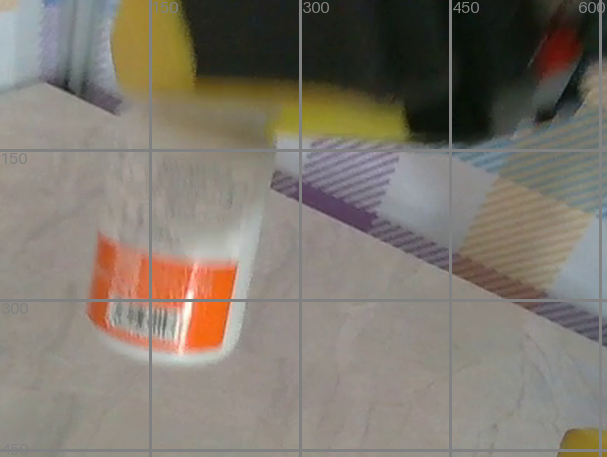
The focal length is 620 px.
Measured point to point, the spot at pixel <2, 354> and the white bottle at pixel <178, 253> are 0.248m apart.
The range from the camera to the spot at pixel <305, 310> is 0.459m.
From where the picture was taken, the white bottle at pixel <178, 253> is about 0.150m away.
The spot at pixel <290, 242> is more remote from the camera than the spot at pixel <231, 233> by 0.375m.
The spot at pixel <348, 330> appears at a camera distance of 0.454m.
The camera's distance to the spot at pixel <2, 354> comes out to 0.340m.
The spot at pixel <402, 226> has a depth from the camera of 0.640m.
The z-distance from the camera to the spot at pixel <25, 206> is 0.462m.
